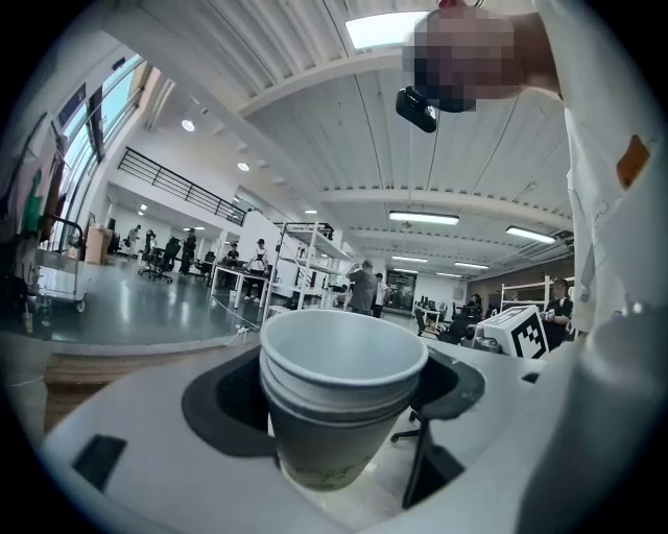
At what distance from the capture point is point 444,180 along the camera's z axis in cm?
192.6

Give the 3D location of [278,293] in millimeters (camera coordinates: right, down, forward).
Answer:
(-2351, 1178, 6036)

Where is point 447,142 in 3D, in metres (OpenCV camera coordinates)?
(1.247, -1.382, 1.286)

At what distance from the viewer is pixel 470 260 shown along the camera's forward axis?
15.491ft

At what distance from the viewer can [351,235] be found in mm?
4820

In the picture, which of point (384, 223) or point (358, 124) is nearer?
point (358, 124)

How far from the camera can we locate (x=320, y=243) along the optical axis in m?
2.729

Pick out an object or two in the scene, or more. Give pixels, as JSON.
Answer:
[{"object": "cups", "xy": [338, 402]}]

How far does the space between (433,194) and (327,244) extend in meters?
1.986

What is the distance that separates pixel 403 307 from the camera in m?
6.116

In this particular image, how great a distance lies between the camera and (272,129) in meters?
1.564

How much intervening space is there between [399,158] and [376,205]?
1385mm

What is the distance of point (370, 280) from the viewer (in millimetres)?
2576

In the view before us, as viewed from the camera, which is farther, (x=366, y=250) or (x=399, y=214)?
(x=366, y=250)

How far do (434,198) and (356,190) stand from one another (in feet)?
4.431

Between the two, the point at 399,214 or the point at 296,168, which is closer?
the point at 296,168

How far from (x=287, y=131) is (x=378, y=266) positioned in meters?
5.031

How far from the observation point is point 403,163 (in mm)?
1854
